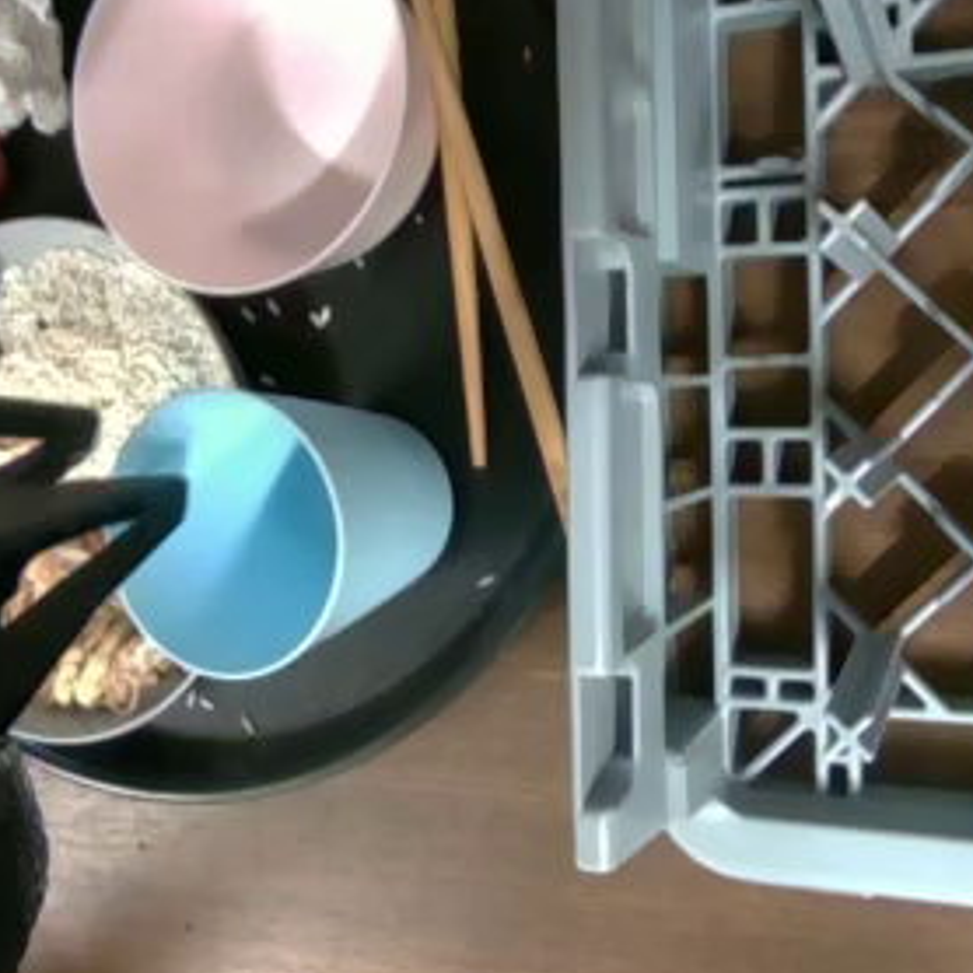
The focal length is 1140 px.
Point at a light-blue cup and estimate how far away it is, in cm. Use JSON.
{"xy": [264, 470], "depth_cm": 33.0}
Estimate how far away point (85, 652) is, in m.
0.403
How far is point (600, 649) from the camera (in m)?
0.247
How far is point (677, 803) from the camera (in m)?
0.291
